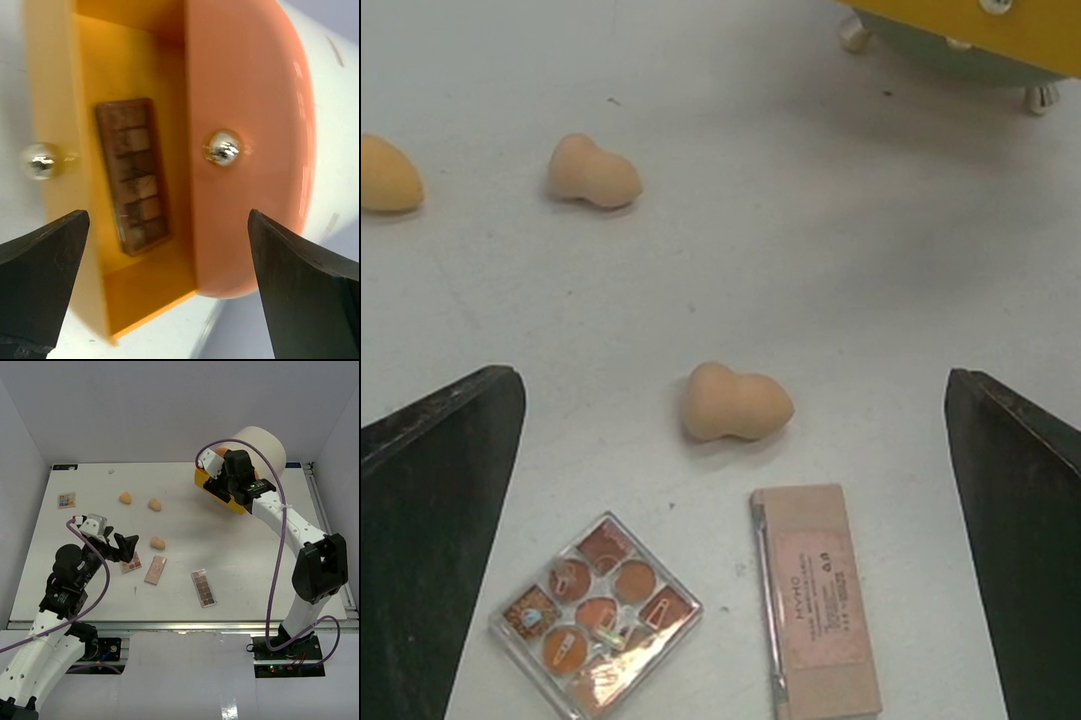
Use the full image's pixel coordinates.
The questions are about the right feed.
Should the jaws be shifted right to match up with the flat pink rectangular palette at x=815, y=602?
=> Yes.
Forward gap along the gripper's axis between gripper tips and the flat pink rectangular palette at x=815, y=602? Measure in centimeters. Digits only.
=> 3.7
